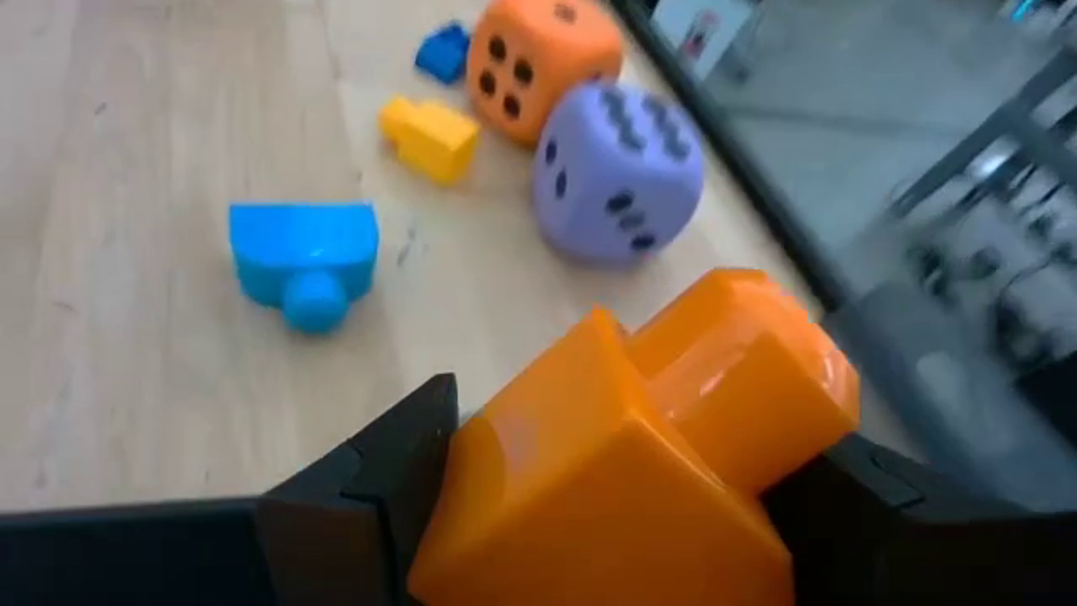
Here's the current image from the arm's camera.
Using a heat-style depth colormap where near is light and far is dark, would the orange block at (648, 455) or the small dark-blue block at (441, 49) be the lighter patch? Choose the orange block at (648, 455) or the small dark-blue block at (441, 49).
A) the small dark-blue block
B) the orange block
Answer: B
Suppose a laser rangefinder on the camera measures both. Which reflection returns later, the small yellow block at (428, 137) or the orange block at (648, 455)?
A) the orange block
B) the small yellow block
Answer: B
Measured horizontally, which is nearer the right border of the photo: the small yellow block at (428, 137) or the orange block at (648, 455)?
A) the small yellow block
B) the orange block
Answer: B
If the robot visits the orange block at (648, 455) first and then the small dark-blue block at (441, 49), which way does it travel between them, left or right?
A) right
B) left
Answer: B
